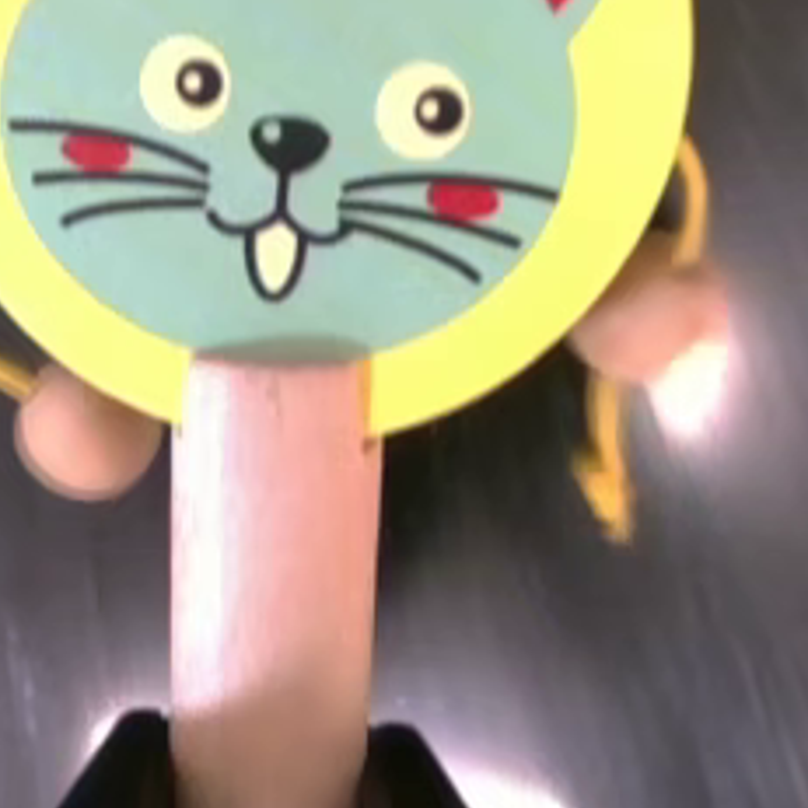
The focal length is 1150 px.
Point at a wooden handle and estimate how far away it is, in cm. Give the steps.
Pixel: (274, 459)
Edges: (173, 683), (369, 683)
Size in the image = 369 − 173 = 196 px
True size ≈ 1.4 cm
Distance from the camera = focal length × true size ÷ size in the image = 1150 × 1.4 ÷ 196 = 8.2 cm
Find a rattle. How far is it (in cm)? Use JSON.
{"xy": [292, 61], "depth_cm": 7.2}
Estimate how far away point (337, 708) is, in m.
0.080
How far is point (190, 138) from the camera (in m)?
0.073
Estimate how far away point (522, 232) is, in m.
0.073
